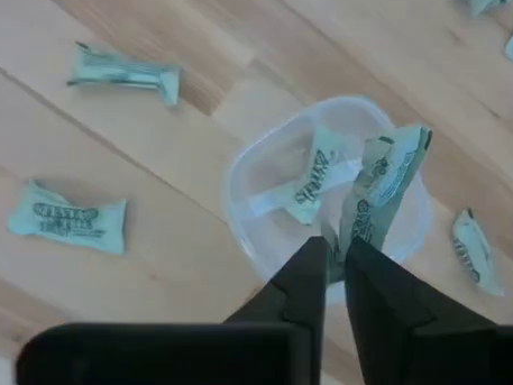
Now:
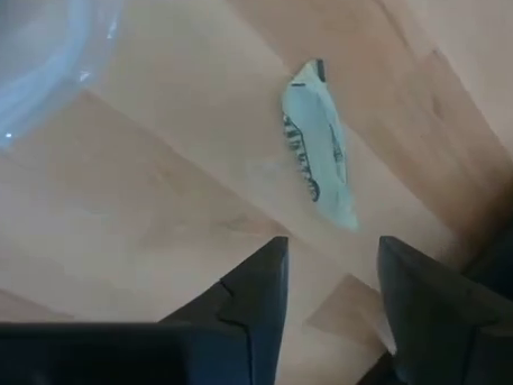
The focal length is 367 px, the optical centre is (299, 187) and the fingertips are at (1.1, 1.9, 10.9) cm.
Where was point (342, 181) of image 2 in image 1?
[491, 270]
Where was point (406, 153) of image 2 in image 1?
out of view
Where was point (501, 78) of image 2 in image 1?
out of view
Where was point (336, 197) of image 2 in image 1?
[489, 279]
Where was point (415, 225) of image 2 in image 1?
out of view
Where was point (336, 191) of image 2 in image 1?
[488, 276]
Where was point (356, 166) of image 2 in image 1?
[497, 262]
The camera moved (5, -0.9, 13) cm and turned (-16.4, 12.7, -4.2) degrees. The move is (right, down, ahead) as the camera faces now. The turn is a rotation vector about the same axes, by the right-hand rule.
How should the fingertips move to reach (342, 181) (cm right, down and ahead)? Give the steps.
Match in image 1: (491, 270)
Lens distortion: small
Corrected for the turn = (491, 270) rotated by (16.4, -12.7, 4.2) degrees = (391, 170)
Disparity in x = 391 - 342 = 49 px
Pixels from centre = 391 - 299 = 92 px
Depth = (focal length × move right - pixels from centre × move ahead) / disparity = (367 × 5 - 92 × 13) / 49 = (1835 - 1196) / 49 = 639 / 49 = 13.0 cm
Right of the camera = (x - centre x) × depth / focal length = (342 - 299) × 13.0 / 367 = 1.5 cm
Down from the camera = (y - centre y) × depth / focal length = (181 - 187) × 13.0 / 367 = -0.2 cm
From the fingertips = (right, down, depth) - fingertips = (1.5, -0.2, 13.0) - (1.1, 1.9, 10.9) = (0.4, -2.1, 2.1) cm
Would closing now pinch that exact spot? no
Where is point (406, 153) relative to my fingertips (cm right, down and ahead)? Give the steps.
Match in image 1: out of view, so can't triangulate
Depth by eye ≈ 14.7 cm
Right of the camera = (x - centre x) × depth / focal length = (406 - 299) × 14.7 / 367 = 4.3 cm
Down from the camera = (y - centre y) × depth / focal length = (153 - 187) × 14.7 / 367 = -1.4 cm
From the fingertips = (right, down, depth) - fingertips = (4.3, -1.4, 14.7) - (1.1, 1.9, 10.9) = (3.2, -3.3, 3.8) cm
Would closing now pinch that exact spot? no
